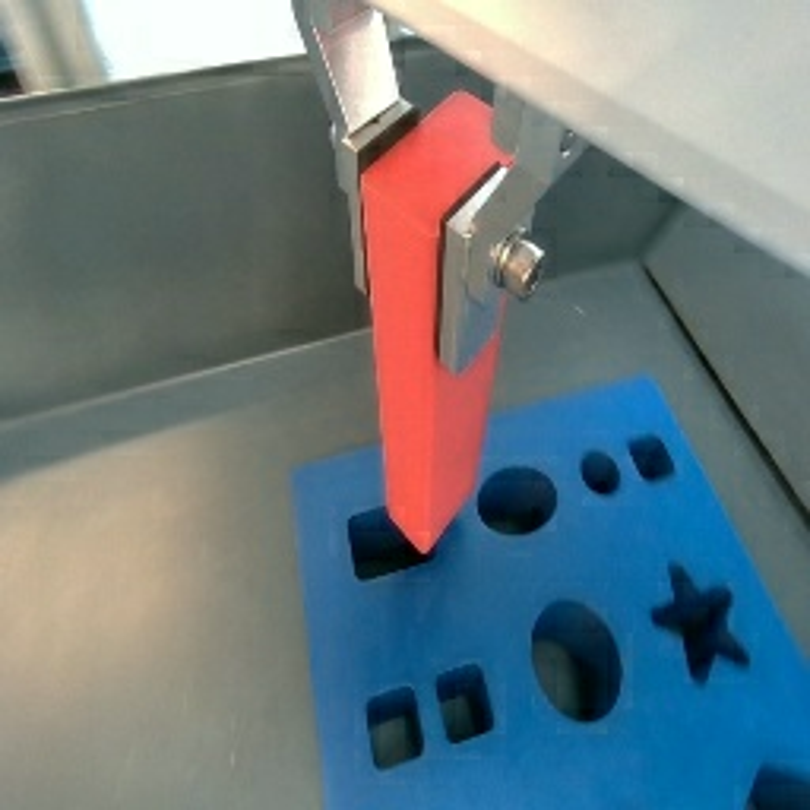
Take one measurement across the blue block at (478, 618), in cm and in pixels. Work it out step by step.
True size ~ 23.1 cm
Opposite edges: (310, 636), (763, 589)
Size in the image = sqrt((763 - 310)**2 + (636 - 589)**2) = 455 px
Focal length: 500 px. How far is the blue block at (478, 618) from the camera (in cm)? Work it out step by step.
Distance = focal length * true size / size in the image = 500 * 23.1 / 455 = 25.4 cm
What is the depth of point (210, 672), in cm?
27.6
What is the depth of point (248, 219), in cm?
32.8
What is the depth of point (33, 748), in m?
0.258
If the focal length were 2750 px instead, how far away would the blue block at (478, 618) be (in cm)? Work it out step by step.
Distance = focal length * true size / size in the image = 2750 * 23.1 / 455 = 139.6 cm
